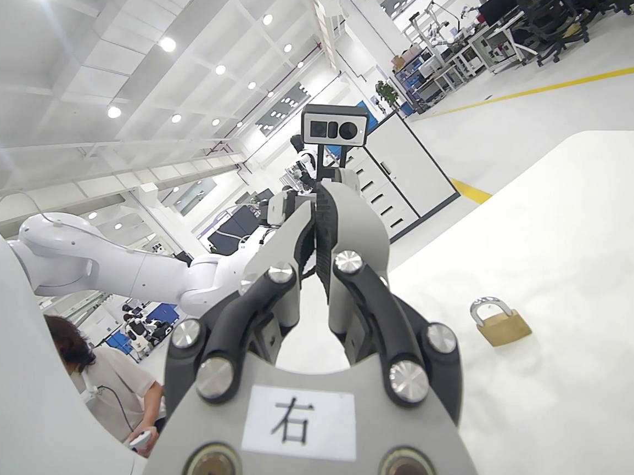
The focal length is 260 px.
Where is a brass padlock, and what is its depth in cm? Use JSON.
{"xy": [508, 327], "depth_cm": 26.5}
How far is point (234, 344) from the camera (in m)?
0.07
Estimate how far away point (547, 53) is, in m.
3.22
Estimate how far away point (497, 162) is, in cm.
221.9
